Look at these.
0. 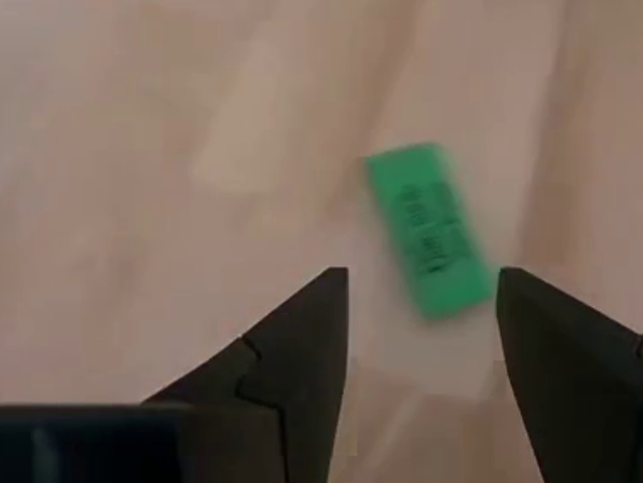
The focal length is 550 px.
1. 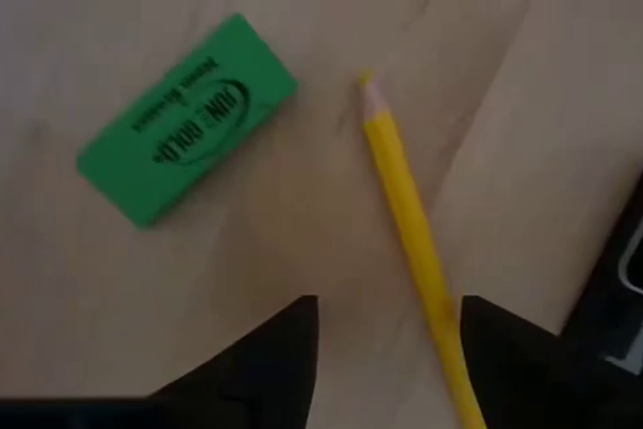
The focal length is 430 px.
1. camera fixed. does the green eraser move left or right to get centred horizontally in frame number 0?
left
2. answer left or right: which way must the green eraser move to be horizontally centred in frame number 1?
right
